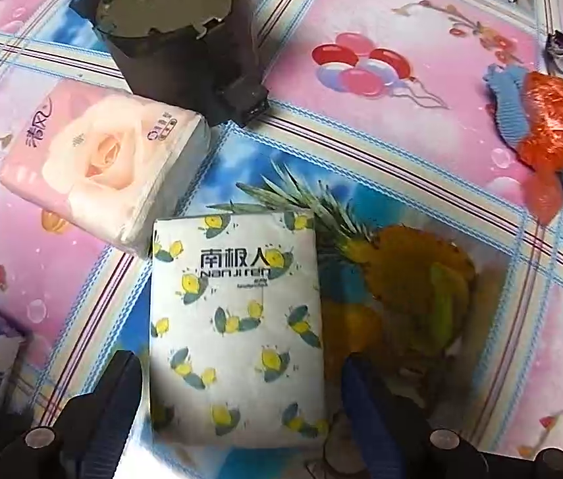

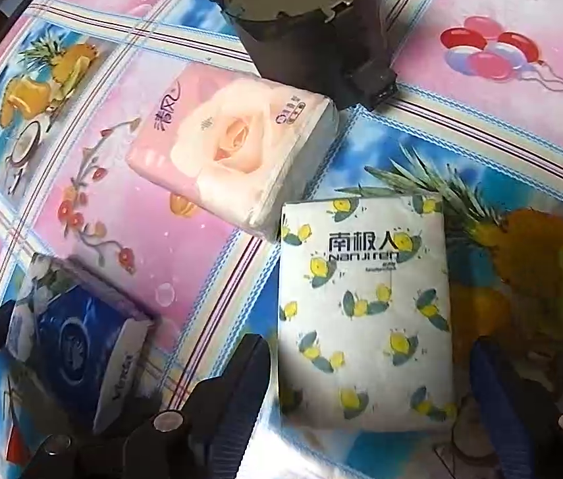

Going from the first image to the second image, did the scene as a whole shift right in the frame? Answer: yes
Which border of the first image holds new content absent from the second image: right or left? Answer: right
